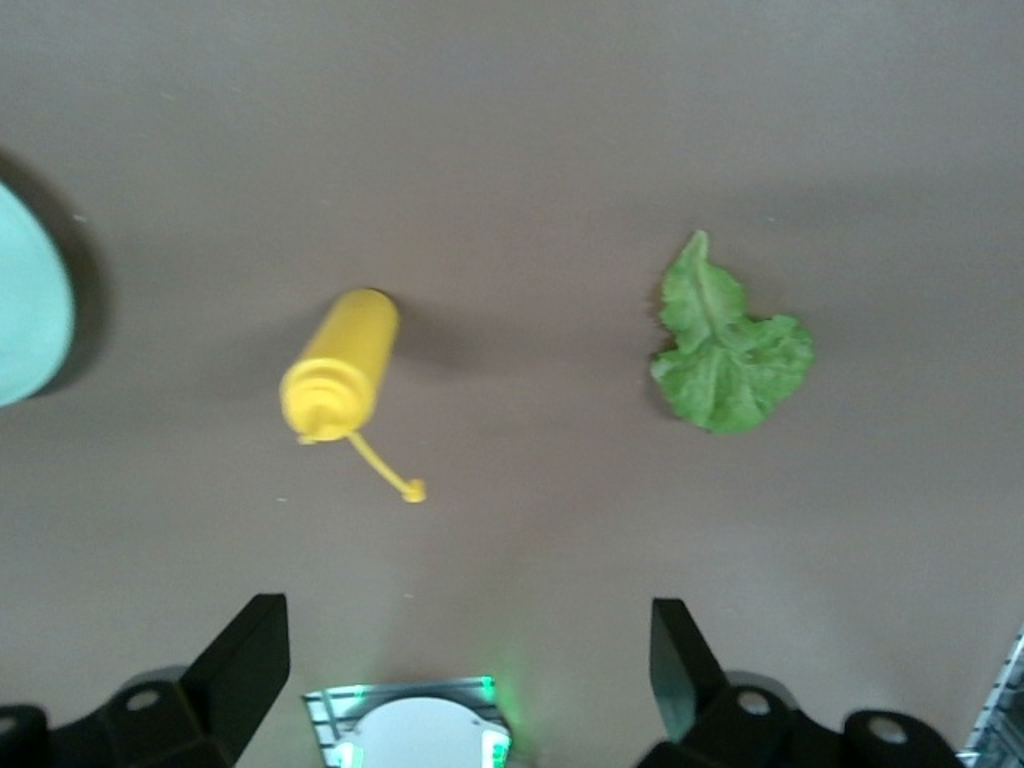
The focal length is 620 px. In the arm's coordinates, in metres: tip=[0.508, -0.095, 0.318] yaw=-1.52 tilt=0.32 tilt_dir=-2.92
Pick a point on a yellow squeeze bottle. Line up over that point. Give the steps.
Yellow squeeze bottle: pixel (328, 388)
Spot straight below the gripper: (471, 287)
Gap right in the picture ≈ -0.075 m
Gap up in the picture ≈ -0.011 m
Picture right, in the arm's axes = (cos(yaw), sin(yaw)) = (cos(-1.52), sin(-1.52)) = (0.051, -0.999)
Picture up, in the arm's axes = (-sin(yaw), cos(yaw)) = (0.999, 0.051)
Move = gap right × picture right + gap up × picture up = -0.075 × (0.051, -0.999) + (-0.011) × (0.999, 0.051) = (-0.015, 0.074) m
New position = tip + move = (0.508, -0.095) + (-0.015, 0.074) = (0.493, -0.021) m
Length of the move = √((-0.015)² + 0.074²) = 0.076 m
Lined up already (within 0.02 m)? 0.076 ≥ 0.02, so no
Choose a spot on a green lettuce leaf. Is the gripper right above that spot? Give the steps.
Green lettuce leaf: pixel (733, 367)
Spot straight below the gripper: (471, 287)
Gap right in the picture ≈ 0.200 m
Gap up in the picture ≈ -0.065 m
Picture right, in the arm's axes = (cos(yaw), sin(yaw)) = (cos(-1.52), sin(-1.52)) = (0.051, -0.999)
Picture up, in the arm's axes = (-sin(yaw), cos(yaw)) = (0.999, 0.051)
Move = gap right × picture right + gap up × picture up = 0.200 × (0.051, -0.999) + (-0.065) × (0.999, 0.051) = (-0.055, -0.203) m
New position = tip + move = (0.508, -0.095) + (-0.055, -0.203) = (0.453, -0.298) m
Length of the move = √((-0.055)² + (-0.203)²) = 0.210 m
Lined up (within 0.02 m)? 0.210 ≥ 0.02, so no
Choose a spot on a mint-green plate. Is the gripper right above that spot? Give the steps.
Mint-green plate: pixel (37, 300)
Spot straight below the gripper: (471, 287)
Gap right in the picture ≈ -0.303 m
Gap up in the picture ≈ 0.002 m
Picture right, in the arm's axes = (cos(yaw), sin(yaw)) = (cos(-1.52), sin(-1.52)) = (0.051, -0.999)
Picture up, in the arm's axes = (-sin(yaw), cos(yaw)) = (0.999, 0.051)
Move = gap right × picture right + gap up × picture up = -0.303 × (0.051, -0.999) + 0.002 × (0.999, 0.051) = (-0.013, 0.303) m
New position = tip + move = (0.508, -0.095) + (-0.013, 0.303) = (0.495, 0.208) m
Length of the move = √((-0.013)² + 0.303²) = 0.303 m
Lined up (within 0.02 m)? 0.303 ≥ 0.02, so no
